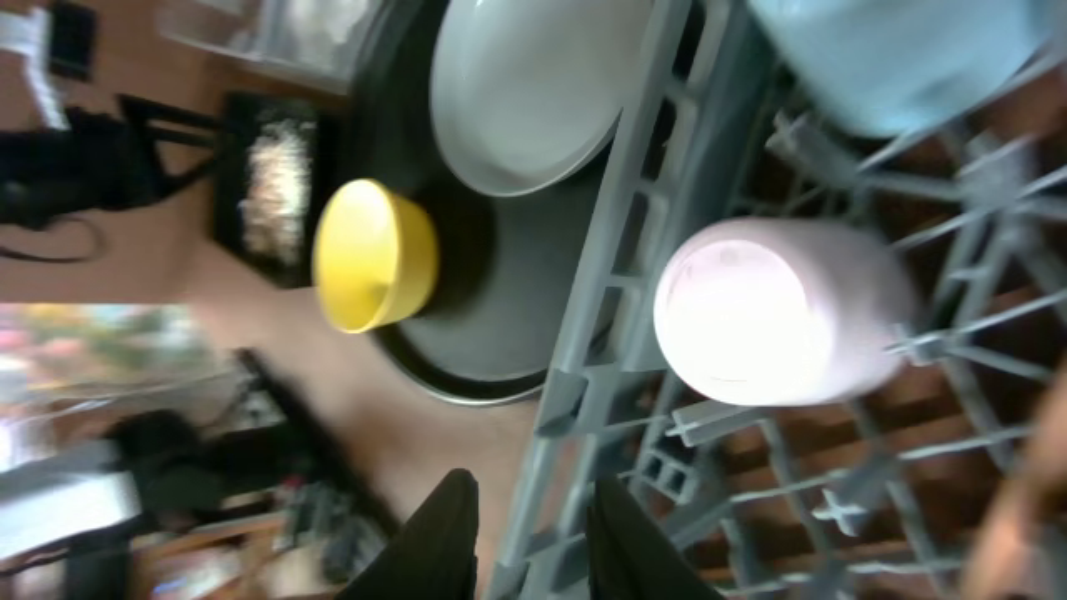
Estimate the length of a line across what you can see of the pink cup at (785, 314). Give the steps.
Actual size ≈ 6.1 cm
Opposite edges: (785, 219), (785, 405)
Apparent size = 405 − 219 = 186 px
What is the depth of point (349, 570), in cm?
48.2
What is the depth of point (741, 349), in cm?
16.7
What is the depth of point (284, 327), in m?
0.625
